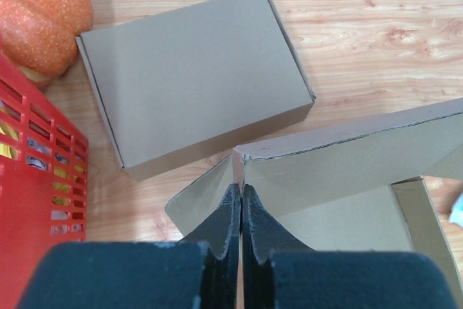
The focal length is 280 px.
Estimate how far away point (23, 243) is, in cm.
21.7
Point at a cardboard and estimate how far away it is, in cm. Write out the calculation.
Location: (198, 80)
Endpoints: (100, 110), (290, 42)
Size in pixels = sqrt((290 - 100)^2 + (110 - 42)^2) = 202 px
Actual size: about 26.0 cm
Distance from the camera = focal length * actual size / size in pixels = 280 * 26.0 / 202 = 36.0 cm
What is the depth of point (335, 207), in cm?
40.8
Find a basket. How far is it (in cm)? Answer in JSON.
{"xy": [26, 144], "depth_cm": 22.4}
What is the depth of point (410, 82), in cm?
45.9
